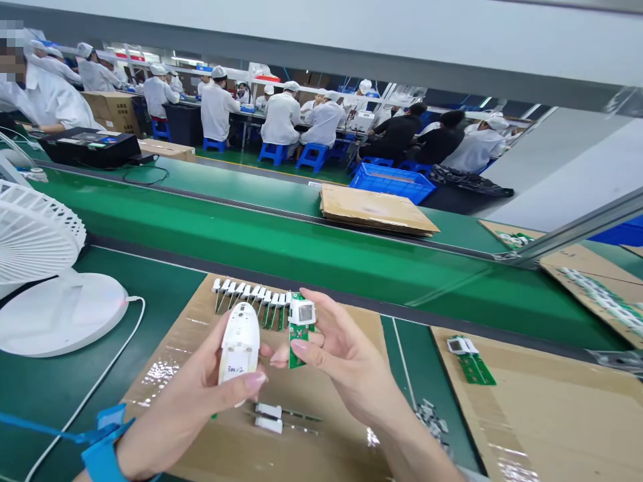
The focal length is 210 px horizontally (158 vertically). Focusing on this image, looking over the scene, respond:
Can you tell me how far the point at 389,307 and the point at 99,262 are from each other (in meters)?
0.663

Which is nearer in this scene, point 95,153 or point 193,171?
point 95,153

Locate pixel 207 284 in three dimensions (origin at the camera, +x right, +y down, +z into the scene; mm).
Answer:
(-219, 113, 366)

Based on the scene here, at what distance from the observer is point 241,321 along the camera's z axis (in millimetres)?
233

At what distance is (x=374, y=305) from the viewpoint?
491 mm

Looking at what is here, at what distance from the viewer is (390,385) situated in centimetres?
20.1

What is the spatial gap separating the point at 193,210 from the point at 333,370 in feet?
2.024

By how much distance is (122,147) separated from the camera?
0.655 metres

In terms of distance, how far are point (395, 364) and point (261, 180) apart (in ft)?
3.212

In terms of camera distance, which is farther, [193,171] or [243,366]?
[193,171]

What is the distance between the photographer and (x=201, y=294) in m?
0.349

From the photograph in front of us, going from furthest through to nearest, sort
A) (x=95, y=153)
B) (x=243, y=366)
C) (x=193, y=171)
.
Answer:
1. (x=193, y=171)
2. (x=95, y=153)
3. (x=243, y=366)

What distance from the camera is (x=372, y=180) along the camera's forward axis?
189.9 centimetres

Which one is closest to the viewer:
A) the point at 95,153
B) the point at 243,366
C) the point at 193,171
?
the point at 243,366

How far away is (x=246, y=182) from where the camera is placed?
0.914m

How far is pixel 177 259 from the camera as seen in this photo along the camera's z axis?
41.3cm

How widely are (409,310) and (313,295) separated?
369 millimetres

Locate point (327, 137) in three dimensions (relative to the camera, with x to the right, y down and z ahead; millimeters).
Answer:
(59, -1986, 3146)

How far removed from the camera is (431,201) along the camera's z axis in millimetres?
2077

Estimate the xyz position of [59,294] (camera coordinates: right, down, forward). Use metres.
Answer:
(-0.444, 0.125, 0.251)

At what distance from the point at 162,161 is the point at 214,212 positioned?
0.665 metres

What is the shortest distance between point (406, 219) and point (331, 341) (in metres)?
0.670
